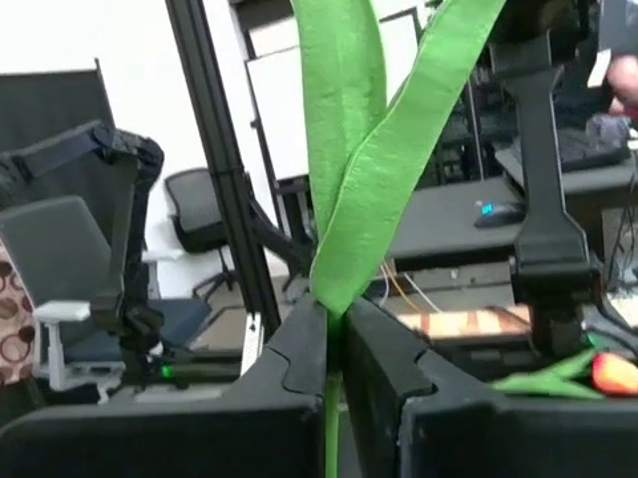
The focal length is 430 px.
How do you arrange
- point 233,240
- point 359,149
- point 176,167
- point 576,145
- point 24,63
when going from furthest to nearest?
1. point 176,167
2. point 24,63
3. point 576,145
4. point 233,240
5. point 359,149

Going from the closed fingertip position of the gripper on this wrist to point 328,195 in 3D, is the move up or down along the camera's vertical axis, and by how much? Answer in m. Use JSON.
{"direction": "up", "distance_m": 0.028}

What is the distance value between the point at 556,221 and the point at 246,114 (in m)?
3.061

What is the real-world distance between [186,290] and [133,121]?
139.6 cm

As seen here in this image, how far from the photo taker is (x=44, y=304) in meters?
1.619

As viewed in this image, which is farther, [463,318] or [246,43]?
[246,43]

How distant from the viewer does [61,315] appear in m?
1.489

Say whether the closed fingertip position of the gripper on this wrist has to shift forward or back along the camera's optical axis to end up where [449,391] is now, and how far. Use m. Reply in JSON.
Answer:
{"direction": "back", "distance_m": 0.048}

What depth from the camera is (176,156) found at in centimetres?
305.1

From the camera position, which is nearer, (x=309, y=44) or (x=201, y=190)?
(x=309, y=44)

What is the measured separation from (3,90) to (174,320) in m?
1.247

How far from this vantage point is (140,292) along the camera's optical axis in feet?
2.194

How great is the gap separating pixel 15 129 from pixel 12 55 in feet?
1.428

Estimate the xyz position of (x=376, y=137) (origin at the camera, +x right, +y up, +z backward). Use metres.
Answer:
(0.013, 0.022, -0.094)

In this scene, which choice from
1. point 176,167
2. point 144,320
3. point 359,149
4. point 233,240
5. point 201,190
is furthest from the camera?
point 201,190

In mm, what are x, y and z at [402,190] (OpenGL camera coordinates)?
(18, 11, -95)

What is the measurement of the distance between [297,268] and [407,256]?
0.385 m

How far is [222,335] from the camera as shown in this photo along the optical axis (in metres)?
2.861

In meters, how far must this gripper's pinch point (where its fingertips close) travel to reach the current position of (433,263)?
0.791

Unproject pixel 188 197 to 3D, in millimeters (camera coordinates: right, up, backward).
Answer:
(-1074, 344, -3483)

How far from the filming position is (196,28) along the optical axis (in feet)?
1.608

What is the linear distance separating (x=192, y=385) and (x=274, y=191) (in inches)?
105.10

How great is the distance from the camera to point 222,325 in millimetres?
3011

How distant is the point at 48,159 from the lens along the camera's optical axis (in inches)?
22.83

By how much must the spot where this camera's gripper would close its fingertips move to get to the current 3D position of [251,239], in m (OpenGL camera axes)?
(-0.093, 0.018, -0.444)

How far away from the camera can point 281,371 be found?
0.067m

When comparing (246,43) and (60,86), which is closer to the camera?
(60,86)
